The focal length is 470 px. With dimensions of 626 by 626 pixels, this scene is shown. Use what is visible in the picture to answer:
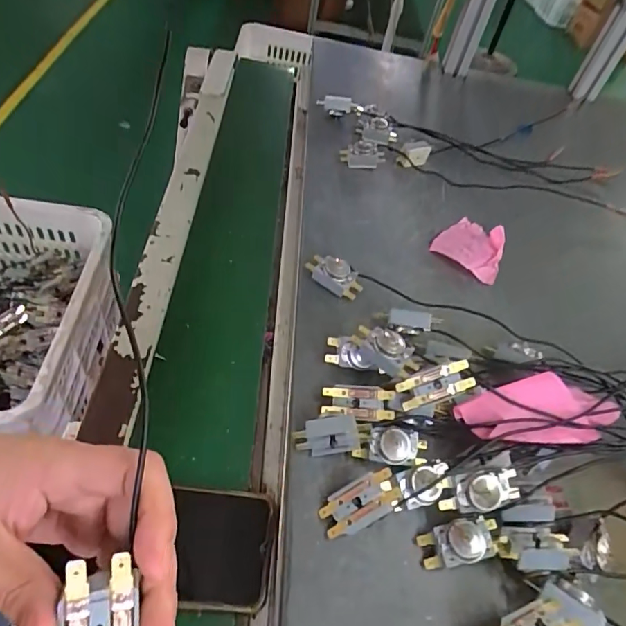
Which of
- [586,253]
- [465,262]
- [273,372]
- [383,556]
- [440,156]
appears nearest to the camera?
[383,556]

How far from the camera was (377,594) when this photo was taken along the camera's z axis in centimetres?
31.4

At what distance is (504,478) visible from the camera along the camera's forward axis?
34.7cm

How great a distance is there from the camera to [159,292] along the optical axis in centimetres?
46.8

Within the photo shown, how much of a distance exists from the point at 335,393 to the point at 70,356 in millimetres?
407

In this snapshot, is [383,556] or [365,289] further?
[365,289]

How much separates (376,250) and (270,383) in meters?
0.199

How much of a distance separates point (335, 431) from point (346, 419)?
13mm

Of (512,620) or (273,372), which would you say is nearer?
(512,620)

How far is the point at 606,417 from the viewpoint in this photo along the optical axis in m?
0.378

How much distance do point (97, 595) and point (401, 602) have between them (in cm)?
21.7

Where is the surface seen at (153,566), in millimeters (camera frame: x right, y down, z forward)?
(-59, 95, 175)

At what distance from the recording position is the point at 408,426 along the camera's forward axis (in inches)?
14.75

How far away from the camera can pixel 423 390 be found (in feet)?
1.214

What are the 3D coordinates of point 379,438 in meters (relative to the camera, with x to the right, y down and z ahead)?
(0.052, 0.097, 0.363)

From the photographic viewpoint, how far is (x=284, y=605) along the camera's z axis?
30.6 cm

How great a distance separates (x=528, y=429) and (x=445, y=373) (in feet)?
0.241

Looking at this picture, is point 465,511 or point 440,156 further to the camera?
point 440,156

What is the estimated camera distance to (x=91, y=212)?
0.687 m

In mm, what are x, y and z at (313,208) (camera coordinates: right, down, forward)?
(0, -126, 569)

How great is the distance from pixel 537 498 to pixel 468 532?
64 mm

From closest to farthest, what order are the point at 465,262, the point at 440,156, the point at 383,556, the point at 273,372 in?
the point at 383,556
the point at 273,372
the point at 465,262
the point at 440,156

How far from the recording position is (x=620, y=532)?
37.1 cm
